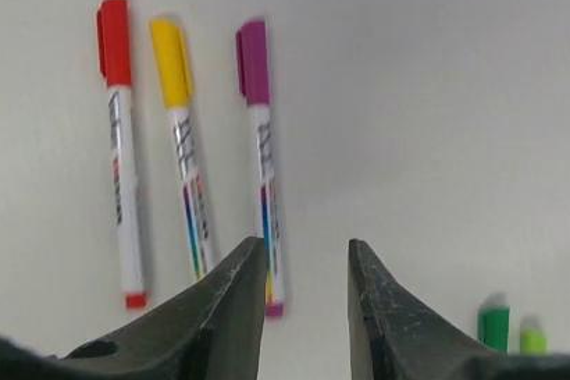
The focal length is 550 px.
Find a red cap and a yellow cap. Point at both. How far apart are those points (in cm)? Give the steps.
Red cap: pixel (113, 28), depth: about 24.6 cm
Yellow cap: pixel (168, 42), depth: about 25.1 cm
Difference across the image: about 2.5 cm
Depth difference = 25.1 - 24.6 = 0.5 cm
Total distance = sqrt(difference across the image^2 + depth difference^2) = sqrt(2.5^2 + 0.5^2) = 2.5 cm
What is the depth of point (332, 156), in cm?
27.0
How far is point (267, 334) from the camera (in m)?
0.257
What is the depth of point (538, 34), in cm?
29.8
